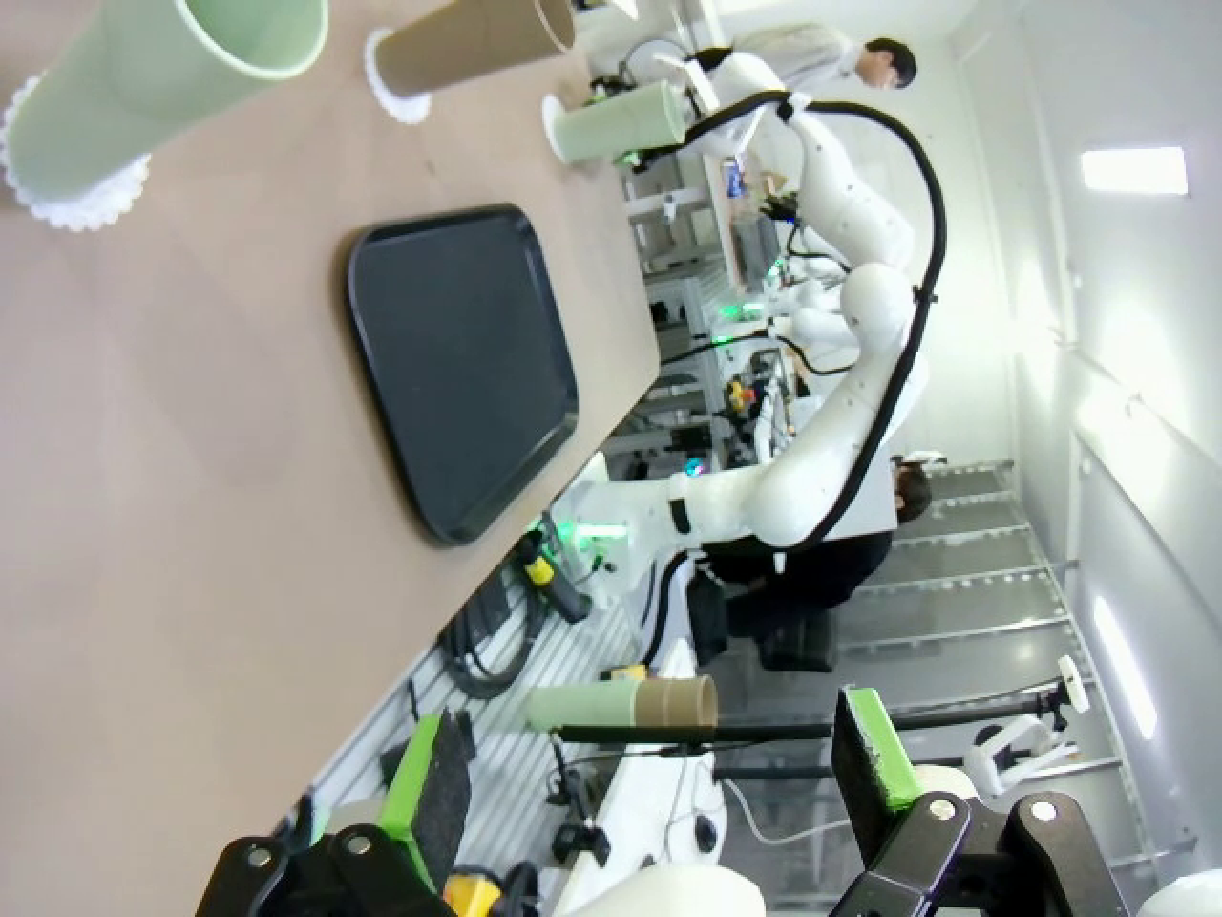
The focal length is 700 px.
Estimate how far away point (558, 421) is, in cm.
77.1
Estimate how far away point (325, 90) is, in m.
0.45
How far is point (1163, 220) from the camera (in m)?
2.24
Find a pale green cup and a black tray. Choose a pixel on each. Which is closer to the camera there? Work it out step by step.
Pale green cup: at (149, 67), depth ~ 17.8 cm
Black tray: at (451, 304), depth ~ 59.4 cm
Comparison: 17.8 < 59.4
Answer: pale green cup
